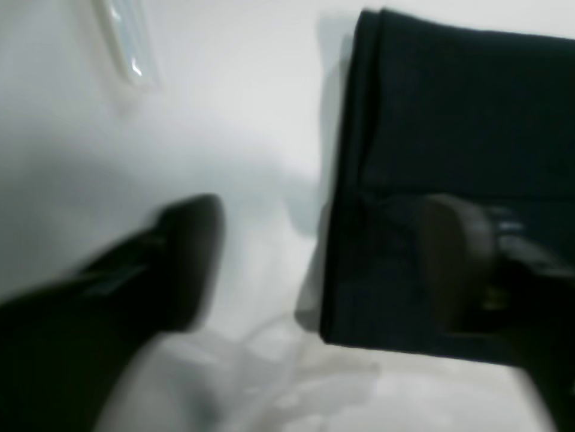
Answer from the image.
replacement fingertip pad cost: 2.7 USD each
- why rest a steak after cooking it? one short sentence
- Resting helps the meat hold on to its juices when it's cut.
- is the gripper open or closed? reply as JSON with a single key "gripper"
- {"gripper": "open"}
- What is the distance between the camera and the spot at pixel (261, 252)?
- 7.7 inches
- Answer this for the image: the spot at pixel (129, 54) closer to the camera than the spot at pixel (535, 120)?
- no
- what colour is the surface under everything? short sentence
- The surface is white.
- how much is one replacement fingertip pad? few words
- 2.7 USD each
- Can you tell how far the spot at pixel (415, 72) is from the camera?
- 6.6 inches
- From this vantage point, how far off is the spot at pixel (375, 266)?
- 7.0 inches
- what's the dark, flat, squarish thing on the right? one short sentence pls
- It's a folded piece of dark cloth.
